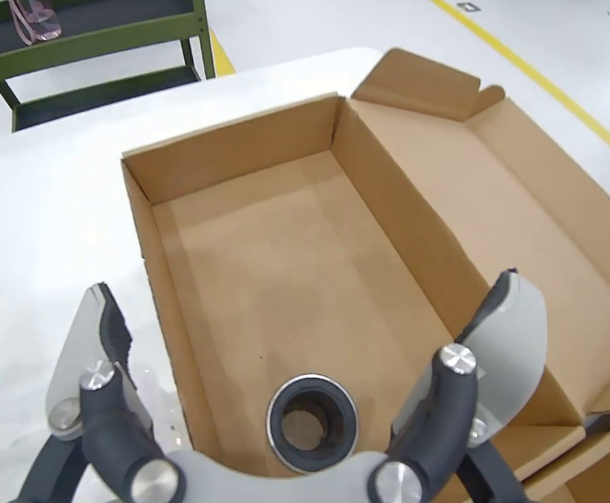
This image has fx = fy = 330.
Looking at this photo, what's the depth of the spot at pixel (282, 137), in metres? 0.327 m, roughly.
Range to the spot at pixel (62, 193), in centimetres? The depth is 33.3 cm.
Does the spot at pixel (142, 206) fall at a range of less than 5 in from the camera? No.
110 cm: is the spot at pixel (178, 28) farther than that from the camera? No.
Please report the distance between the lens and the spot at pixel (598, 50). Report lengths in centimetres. About 176.7 cm.
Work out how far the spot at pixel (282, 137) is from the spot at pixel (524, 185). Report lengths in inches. That's roughly 11.0 in.
